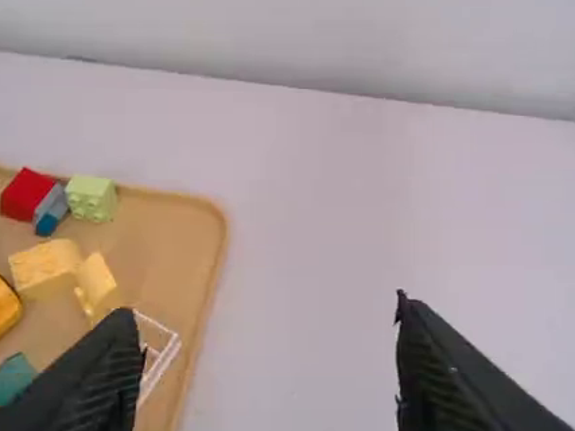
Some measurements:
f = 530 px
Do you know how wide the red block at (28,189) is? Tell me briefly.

That'd be about 0.029 m.

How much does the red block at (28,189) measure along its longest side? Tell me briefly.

Around 0.041 m, longest side.

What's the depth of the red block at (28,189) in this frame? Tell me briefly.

0.420 m from the camera.

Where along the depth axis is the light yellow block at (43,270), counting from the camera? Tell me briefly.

Roughly 0.369 m.

